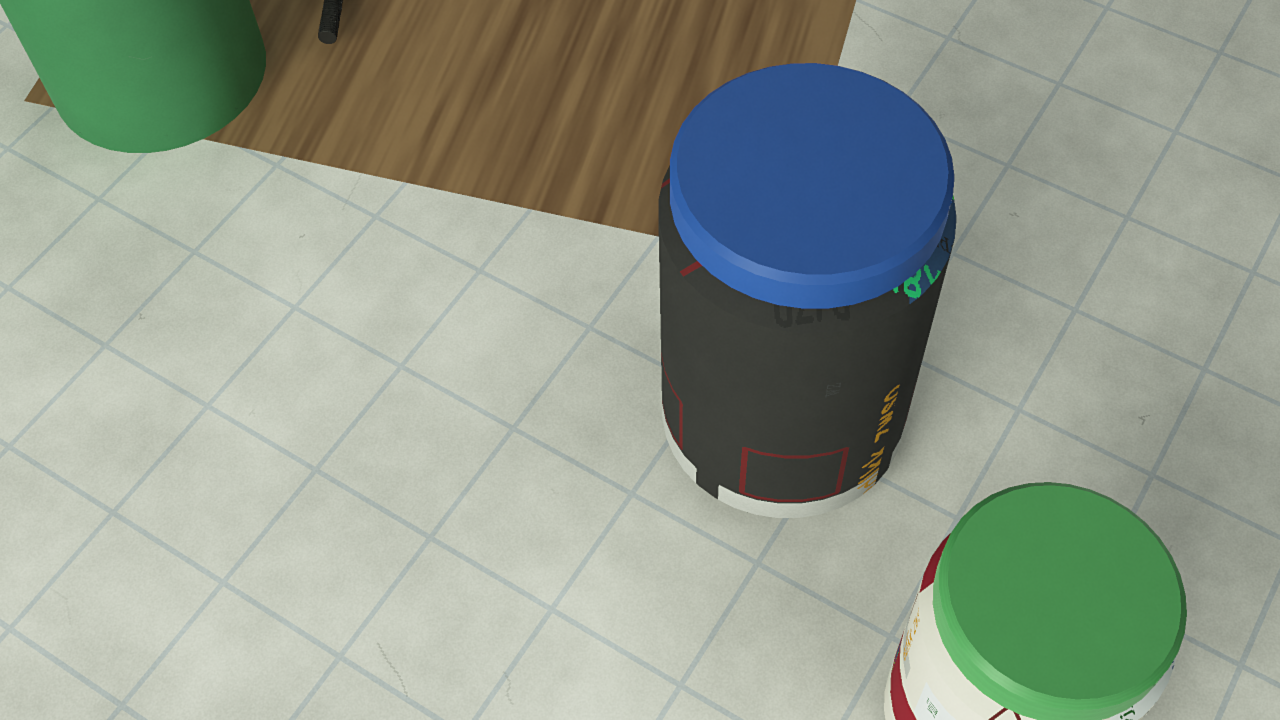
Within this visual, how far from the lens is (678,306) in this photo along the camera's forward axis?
42.7 centimetres

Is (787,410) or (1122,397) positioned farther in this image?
(1122,397)

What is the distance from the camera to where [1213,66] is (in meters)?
0.607

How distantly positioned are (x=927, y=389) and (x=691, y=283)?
153 mm

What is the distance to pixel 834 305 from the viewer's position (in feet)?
1.294

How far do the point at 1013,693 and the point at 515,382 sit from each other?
0.231 meters

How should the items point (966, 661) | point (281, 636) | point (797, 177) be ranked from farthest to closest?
point (281, 636)
point (797, 177)
point (966, 661)

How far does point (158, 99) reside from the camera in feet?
1.875

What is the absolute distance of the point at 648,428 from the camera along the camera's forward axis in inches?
20.60

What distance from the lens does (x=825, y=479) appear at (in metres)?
0.475

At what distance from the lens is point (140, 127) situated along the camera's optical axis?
0.582 metres

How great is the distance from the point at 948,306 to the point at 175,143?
31.2cm

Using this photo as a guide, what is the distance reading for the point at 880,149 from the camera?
40.7 centimetres

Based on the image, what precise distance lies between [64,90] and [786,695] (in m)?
0.356

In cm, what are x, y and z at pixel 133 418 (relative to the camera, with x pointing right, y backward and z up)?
(-18.2, -53.0, -2.1)

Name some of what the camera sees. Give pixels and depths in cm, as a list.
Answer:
- bolt [330,21]: 61.4 cm

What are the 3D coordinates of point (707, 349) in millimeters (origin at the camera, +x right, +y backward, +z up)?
(20, -427, 3)

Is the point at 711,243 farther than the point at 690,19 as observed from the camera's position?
No
